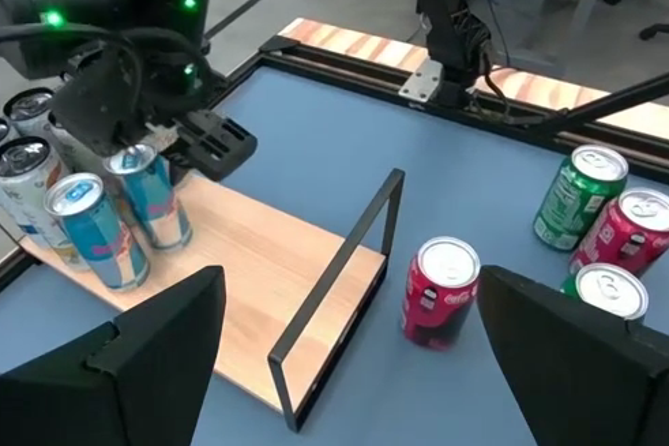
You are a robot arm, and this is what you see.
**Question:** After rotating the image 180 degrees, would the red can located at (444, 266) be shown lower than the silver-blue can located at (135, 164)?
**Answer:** No

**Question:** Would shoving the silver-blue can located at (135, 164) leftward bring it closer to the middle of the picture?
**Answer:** No

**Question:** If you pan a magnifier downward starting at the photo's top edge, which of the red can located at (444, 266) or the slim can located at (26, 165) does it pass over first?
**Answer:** The slim can

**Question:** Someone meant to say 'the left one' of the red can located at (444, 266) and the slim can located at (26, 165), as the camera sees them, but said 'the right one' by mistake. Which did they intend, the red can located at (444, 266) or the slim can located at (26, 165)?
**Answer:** The slim can

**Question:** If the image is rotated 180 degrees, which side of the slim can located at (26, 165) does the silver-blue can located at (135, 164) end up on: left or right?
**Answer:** Left

